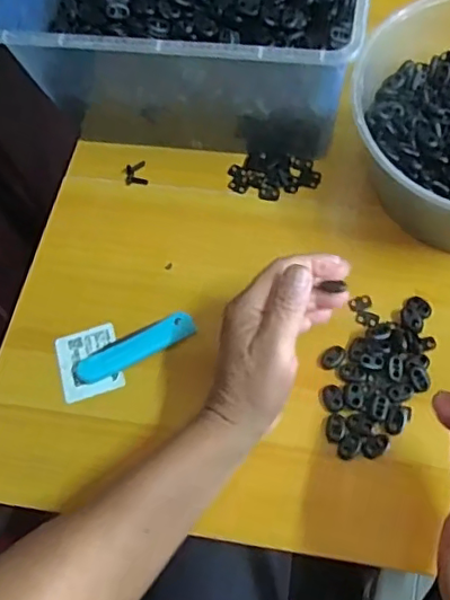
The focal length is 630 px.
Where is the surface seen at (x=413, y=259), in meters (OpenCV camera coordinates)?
(0.165, -0.035, 0.541)

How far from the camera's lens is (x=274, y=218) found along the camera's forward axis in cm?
57.4

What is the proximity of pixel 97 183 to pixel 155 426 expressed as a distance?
241mm

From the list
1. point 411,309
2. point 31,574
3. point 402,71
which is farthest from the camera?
point 402,71

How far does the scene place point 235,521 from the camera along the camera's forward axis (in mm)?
487

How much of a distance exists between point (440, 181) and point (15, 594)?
15.75 inches

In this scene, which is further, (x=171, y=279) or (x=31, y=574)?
(x=171, y=279)

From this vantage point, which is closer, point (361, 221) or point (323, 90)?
point (323, 90)

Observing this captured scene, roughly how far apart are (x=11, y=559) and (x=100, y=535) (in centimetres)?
5.2

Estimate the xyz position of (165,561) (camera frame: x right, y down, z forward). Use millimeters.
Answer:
(-38, 169, 411)

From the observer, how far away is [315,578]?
85.3cm

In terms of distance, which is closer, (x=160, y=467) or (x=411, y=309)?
(x=160, y=467)

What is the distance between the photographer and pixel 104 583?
38.3cm

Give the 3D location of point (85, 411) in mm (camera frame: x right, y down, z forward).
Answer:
(-110, 89, 514)

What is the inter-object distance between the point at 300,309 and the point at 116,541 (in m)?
0.185

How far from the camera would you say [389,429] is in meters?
0.467

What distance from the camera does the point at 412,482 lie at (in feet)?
1.497

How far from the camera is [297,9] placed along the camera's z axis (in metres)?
0.547

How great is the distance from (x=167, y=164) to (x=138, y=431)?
0.258 m

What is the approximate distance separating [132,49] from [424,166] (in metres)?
0.238

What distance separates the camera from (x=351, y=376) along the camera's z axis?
48.7cm

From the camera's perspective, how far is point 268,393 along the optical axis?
0.414 metres

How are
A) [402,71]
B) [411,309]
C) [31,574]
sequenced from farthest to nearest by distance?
[402,71], [411,309], [31,574]
